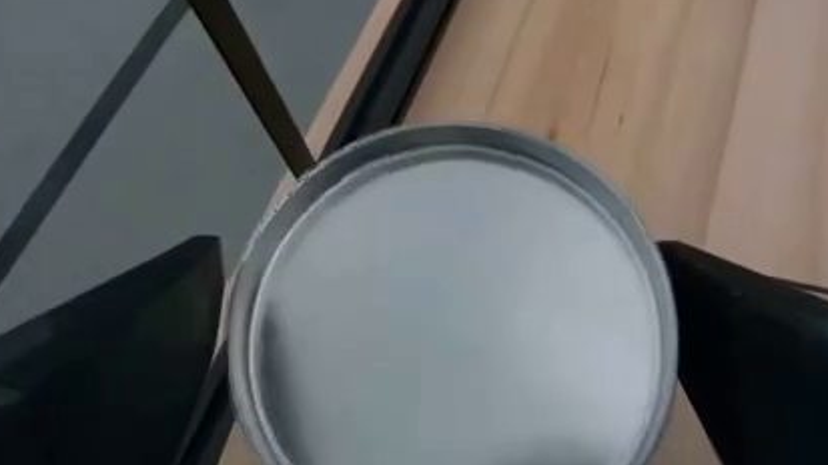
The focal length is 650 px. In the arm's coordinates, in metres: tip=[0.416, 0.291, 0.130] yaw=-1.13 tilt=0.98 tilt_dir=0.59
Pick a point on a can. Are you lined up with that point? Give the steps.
Can: pixel (454, 329)
Where the gripper would land, going straight down: (453, 276)
Offset right in the image ≈ 0.001 m
Offset up in the image ≈ -0.015 m
Image right, in the arm's axes = (cos(yaw), sin(yaw)) = (cos(-1.13), sin(-1.13)) = (0.427, -0.904)
Image up, in the arm's axes = (-sin(yaw), cos(yaw)) = (0.904, 0.427)
Move = offset right × image right + offset up × image up = 0.001 × (0.427, -0.904) + (-0.015) × (0.904, 0.427) = (-0.013, -0.007) m
Goal = tip + move = (0.416, 0.291) + (-0.013, -0.007) = (0.403, 0.284) m
Length of the move = √((-0.013)² + (-0.007)²) = 0.015 m
Lined up (within 0.02 m)? 0.015 < 0.02, so yes
